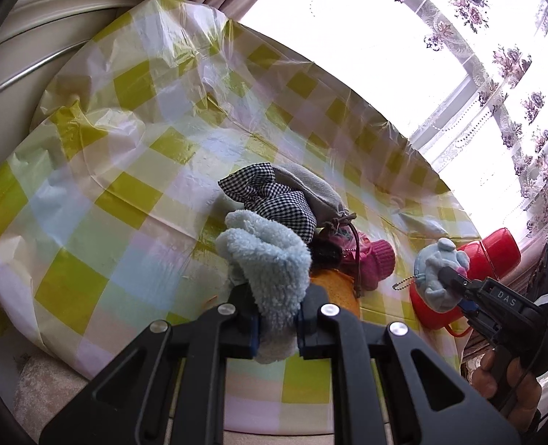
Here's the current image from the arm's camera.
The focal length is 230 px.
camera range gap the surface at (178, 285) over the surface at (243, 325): 3.9 in
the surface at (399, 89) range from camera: 20.3 in
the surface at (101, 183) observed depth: 7.0 in
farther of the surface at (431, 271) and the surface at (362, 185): the surface at (362, 185)
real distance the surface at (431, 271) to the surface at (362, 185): 14.1 in
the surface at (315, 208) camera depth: 10.1 in
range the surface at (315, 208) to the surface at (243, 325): 7.8 in
